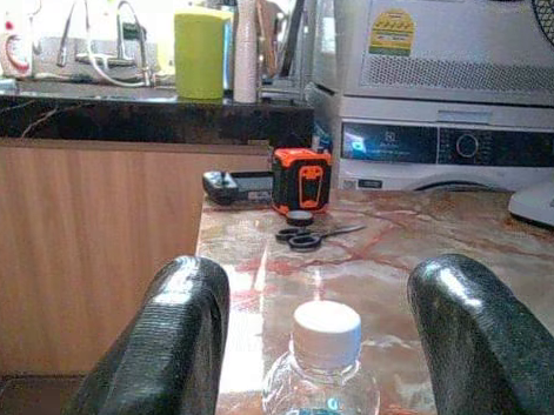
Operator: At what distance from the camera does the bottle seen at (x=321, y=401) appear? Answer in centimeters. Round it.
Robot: 21 cm.
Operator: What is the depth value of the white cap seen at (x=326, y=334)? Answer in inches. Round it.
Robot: 8 in.
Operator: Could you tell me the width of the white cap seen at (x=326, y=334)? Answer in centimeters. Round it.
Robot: 3 cm.
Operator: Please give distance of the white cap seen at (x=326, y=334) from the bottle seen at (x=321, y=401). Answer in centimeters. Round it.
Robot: 3 cm.
